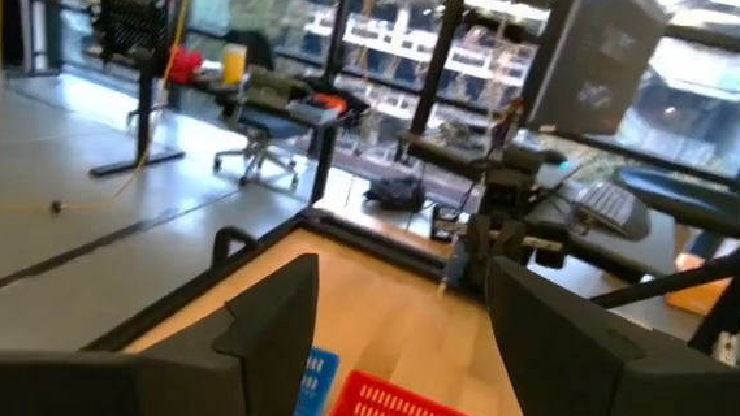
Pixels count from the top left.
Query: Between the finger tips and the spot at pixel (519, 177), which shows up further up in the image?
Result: the spot at pixel (519, 177)
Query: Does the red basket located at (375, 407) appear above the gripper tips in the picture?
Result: no
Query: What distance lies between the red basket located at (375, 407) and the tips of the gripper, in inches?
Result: 15.5 inches
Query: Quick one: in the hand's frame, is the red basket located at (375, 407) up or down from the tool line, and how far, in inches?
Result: 12.0 inches down
